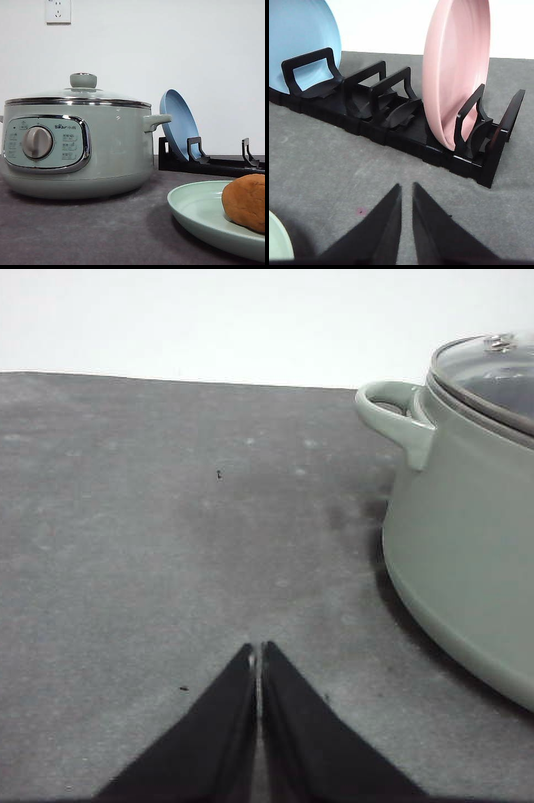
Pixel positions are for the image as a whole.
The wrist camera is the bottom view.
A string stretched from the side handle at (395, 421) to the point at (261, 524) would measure 17.0 centimeters.
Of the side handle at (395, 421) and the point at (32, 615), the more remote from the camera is the point at (32, 615).
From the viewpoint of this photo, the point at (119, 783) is 7.1 centimeters away.
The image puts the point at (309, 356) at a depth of 70.8 centimeters.
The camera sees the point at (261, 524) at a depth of 40.4 centimeters.
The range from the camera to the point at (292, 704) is 9.4 centimeters.
